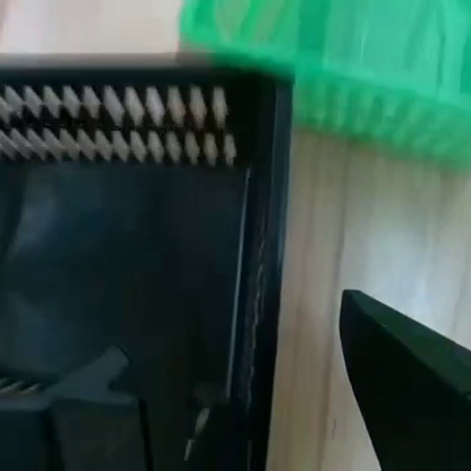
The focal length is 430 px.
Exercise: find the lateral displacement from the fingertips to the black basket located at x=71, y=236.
0.076 metres to the left

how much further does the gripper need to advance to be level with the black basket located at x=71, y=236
0.068 metres

